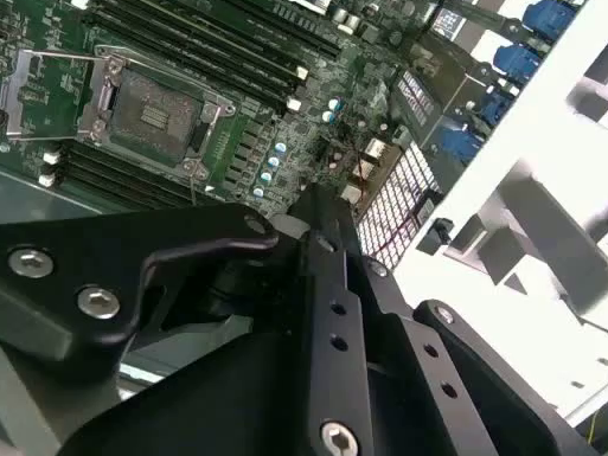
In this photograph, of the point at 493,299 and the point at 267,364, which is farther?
the point at 493,299

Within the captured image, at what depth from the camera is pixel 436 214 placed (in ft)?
0.685

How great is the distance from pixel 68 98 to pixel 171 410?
333mm

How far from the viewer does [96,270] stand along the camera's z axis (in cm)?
7.5

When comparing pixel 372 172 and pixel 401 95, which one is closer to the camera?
pixel 401 95

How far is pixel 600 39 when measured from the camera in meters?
0.170

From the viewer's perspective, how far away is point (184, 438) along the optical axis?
61mm

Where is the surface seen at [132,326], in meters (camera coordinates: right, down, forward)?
(-0.026, 0.015, 0.069)

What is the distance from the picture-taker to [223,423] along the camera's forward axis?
0.216 ft

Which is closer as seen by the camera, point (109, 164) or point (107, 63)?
point (107, 63)

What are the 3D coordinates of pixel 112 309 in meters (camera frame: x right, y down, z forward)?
(-0.029, 0.012, 0.069)

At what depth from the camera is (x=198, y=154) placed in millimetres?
354

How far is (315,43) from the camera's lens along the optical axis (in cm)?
31.3

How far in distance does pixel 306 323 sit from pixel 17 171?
369 millimetres

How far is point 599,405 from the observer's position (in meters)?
0.525

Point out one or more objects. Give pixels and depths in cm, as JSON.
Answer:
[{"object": "metal-framed socket", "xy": [157, 108], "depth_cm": 33.6}]

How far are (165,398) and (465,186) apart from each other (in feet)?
0.547

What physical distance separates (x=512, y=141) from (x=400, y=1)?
6.20 inches
